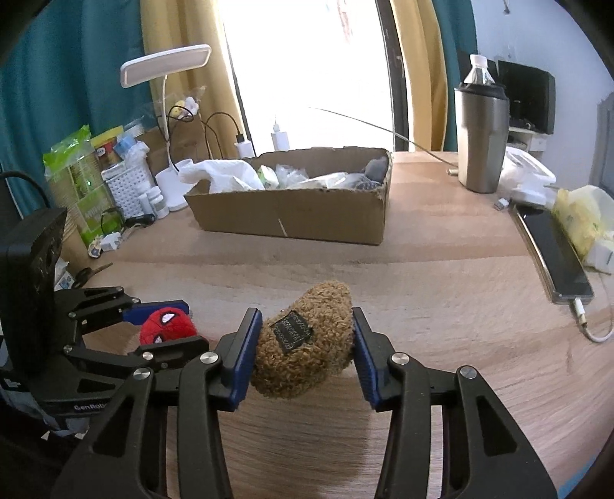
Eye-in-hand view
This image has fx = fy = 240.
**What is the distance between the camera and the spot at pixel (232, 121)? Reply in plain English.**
The depth is 0.548 metres.

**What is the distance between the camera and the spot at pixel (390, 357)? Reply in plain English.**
The depth is 0.077 metres.

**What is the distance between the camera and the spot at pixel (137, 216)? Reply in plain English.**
The depth is 0.438 metres.

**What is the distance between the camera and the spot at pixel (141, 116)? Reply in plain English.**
The depth is 0.500 metres.

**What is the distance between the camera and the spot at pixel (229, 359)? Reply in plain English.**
The depth is 0.078 metres.

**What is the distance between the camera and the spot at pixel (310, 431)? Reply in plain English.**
The depth is 0.118 metres.

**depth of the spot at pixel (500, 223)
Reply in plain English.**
It's roughly 0.223 metres from the lens.

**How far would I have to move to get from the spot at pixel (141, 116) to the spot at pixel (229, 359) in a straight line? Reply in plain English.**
roughly 0.766 metres

